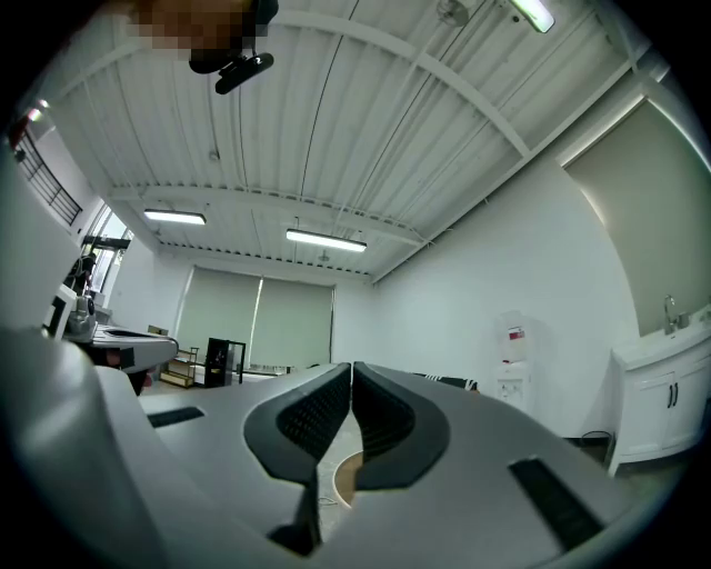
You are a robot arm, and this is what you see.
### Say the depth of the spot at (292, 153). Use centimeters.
147.2 centimeters

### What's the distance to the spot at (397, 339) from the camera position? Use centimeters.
318.3 centimeters

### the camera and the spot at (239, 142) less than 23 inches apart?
No

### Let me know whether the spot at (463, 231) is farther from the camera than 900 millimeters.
Yes

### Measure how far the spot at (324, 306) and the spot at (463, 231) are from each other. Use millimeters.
3245 millimeters

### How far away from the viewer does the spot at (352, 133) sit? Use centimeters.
129.6 centimeters

